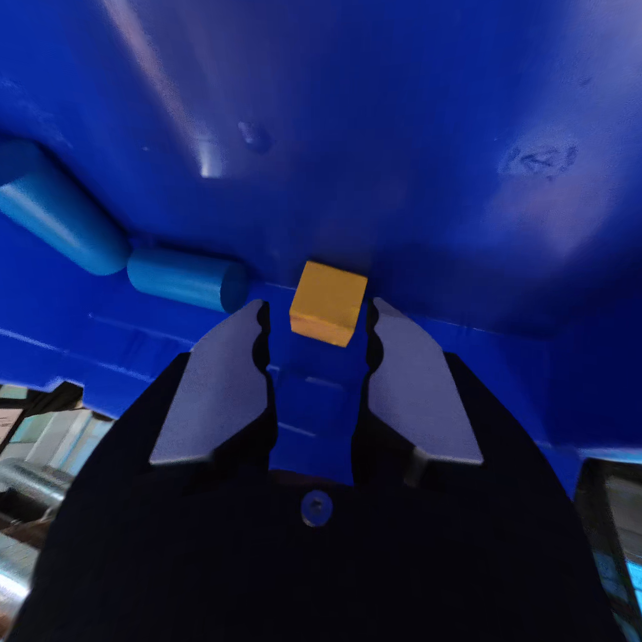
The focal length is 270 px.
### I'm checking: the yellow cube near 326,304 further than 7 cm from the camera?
Yes.

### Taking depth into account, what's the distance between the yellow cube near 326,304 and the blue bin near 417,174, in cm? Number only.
6.2

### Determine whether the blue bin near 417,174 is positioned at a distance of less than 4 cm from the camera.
No.

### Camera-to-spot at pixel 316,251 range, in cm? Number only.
12.5

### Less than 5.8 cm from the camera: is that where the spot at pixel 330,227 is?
No.

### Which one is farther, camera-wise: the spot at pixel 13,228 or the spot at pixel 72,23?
spot at pixel 13,228

